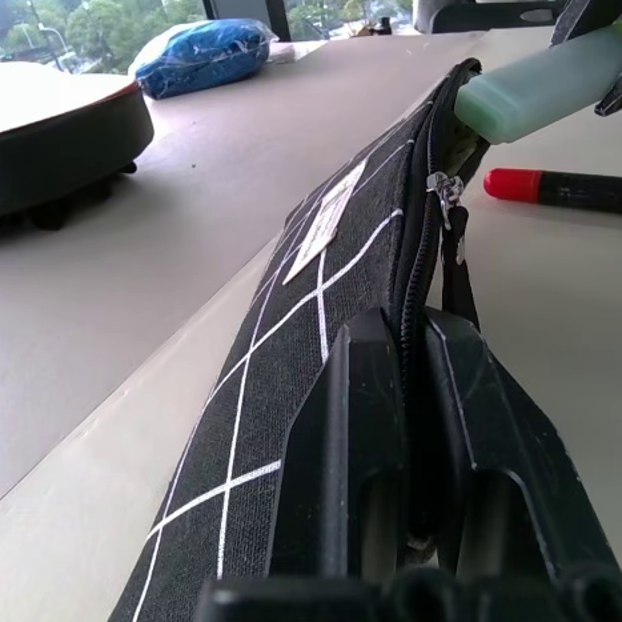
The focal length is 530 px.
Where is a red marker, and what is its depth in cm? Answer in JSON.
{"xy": [614, 196], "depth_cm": 25.8}
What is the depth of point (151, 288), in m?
0.278
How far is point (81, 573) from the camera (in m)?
0.158
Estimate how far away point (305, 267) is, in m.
0.163
